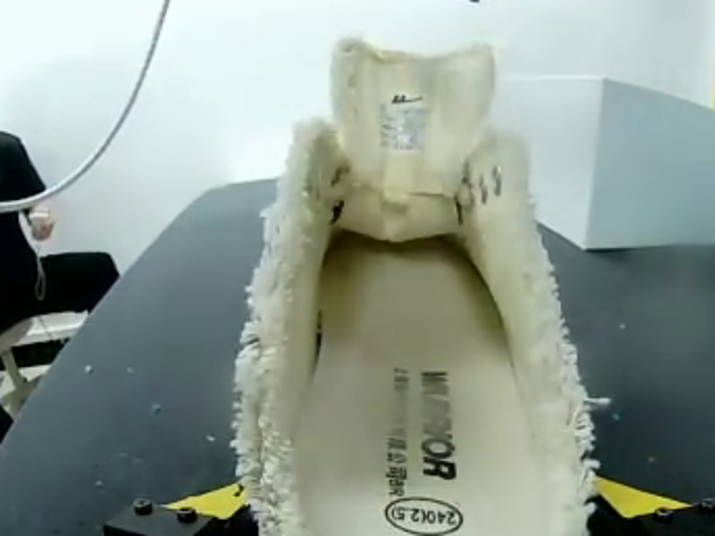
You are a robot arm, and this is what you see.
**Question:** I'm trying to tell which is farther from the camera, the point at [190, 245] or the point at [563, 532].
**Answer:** The point at [190, 245].

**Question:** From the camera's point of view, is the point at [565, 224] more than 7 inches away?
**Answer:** Yes.

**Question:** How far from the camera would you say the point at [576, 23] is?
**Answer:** 50.4 inches.

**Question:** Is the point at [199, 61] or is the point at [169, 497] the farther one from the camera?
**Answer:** The point at [199, 61].

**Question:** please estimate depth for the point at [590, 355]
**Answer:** 7.2 inches.

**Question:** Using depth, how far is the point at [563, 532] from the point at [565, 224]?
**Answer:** 12.9 inches.

